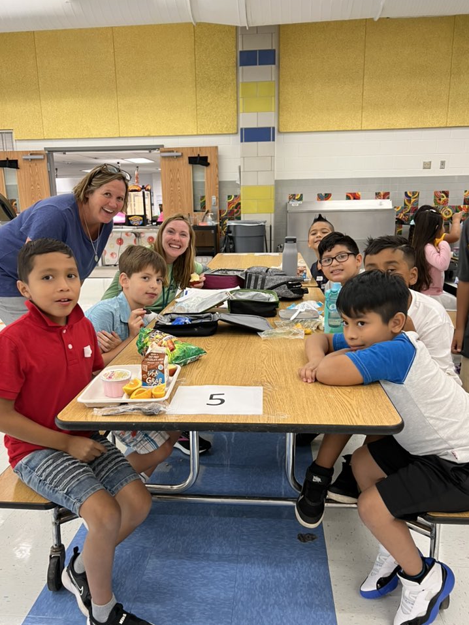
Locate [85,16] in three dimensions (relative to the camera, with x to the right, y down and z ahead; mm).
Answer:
(-1632, -3247, 5325)

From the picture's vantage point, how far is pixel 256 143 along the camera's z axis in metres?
7.17

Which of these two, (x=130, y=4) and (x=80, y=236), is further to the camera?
(x=130, y=4)

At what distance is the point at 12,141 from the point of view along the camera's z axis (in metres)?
7.78

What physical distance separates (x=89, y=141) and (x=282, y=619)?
24.8 ft

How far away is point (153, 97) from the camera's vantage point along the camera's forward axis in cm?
734

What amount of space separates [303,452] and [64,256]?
166 centimetres

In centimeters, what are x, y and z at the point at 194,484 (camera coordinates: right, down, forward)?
(-19, 80, 223)

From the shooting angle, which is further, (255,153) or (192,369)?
(255,153)

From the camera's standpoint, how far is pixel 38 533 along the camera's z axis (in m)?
1.98

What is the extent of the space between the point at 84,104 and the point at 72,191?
584 cm

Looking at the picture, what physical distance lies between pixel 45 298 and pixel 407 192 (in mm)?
6688

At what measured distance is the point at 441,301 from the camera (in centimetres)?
401

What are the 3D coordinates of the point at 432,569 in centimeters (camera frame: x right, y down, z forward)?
(61, 79, 148)

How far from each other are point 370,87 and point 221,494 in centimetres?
654

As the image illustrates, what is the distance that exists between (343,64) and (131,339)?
6400 millimetres

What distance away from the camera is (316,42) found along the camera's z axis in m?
6.88

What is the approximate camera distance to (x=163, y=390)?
1.35 meters

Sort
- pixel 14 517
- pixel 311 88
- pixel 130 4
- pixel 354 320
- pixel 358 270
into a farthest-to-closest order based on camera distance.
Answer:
pixel 311 88, pixel 130 4, pixel 358 270, pixel 14 517, pixel 354 320

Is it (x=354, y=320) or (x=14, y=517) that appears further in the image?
(x=14, y=517)

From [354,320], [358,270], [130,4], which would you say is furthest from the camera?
[130,4]

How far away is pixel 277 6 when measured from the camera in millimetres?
5165

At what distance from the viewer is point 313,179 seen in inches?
288
